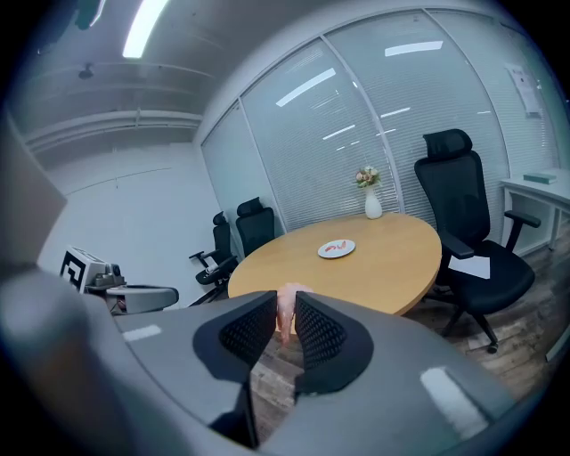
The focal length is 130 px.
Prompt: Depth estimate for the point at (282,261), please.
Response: 59.2 cm

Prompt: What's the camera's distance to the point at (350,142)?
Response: 82.3 cm

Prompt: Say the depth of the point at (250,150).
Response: 130.6 cm

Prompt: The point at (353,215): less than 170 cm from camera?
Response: Yes

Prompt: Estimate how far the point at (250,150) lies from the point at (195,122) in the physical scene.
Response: 138.6 cm

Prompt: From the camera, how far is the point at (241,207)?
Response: 146.6 cm

